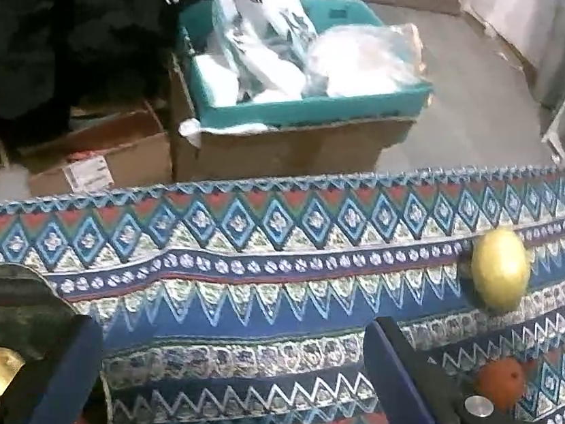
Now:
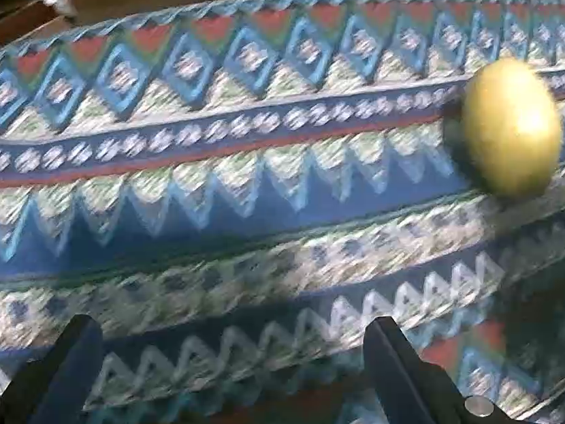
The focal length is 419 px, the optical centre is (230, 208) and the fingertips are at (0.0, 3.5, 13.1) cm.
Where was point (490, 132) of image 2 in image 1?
[485, 272]
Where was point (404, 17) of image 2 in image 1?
[441, 194]
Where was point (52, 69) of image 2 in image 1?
[232, 207]
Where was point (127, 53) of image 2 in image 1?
[280, 206]
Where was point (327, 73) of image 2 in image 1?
[394, 231]
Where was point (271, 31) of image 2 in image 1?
[365, 202]
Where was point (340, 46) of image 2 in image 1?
[403, 213]
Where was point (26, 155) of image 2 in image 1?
[220, 262]
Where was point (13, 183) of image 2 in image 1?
[214, 279]
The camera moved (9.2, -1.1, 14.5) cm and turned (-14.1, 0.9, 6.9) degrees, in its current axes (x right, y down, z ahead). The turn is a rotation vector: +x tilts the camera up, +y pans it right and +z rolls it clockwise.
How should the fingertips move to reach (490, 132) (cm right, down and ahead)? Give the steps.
In image 1: (485, 272)
Lens distortion: too large to triangulate
Estimated depth ≈ 18.5 cm
Right of the camera ≈ 13.5 cm
Down from the camera ≈ -4.0 cm
Offset = (right, down, depth) − fingertips = (13.5, -4.0, 18.5) − (0.0, 3.5, 13.1) = (13.5, -7.5, 5.4) cm
Between the fingers? no
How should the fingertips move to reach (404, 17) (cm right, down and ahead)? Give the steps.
In image 1: (441, 194)
Lens distortion: too large to triangulate
Estimated depth ≈ 24.1 cm
Right of the camera ≈ 11.6 cm
Down from the camera ≈ -12.8 cm
Offset = (right, down, depth) − fingertips = (11.6, -12.8, 24.1) − (0.0, 3.5, 13.1) = (11.6, -16.3, 11.0) cm
Between the fingers? no
